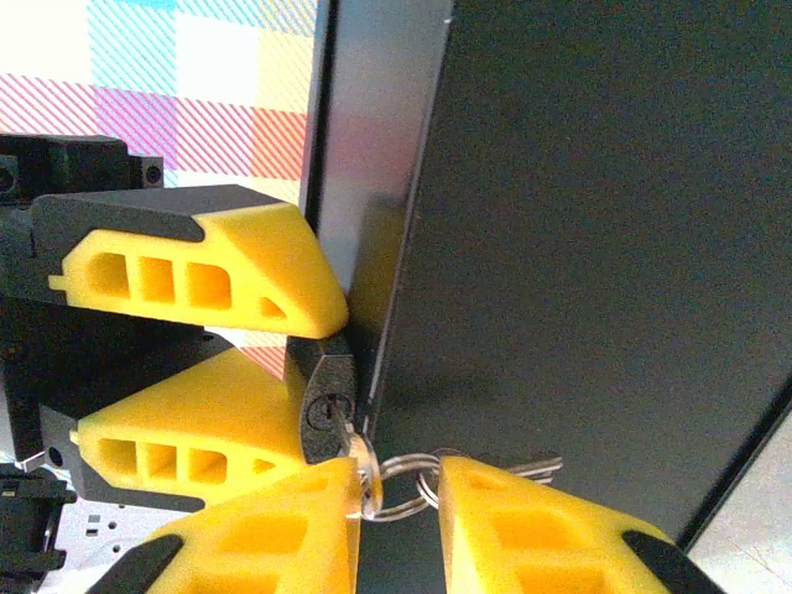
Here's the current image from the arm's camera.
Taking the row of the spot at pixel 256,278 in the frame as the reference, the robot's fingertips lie below it.
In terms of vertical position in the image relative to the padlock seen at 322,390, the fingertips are further down.
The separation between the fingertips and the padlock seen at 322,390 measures 2.8 centimeters.
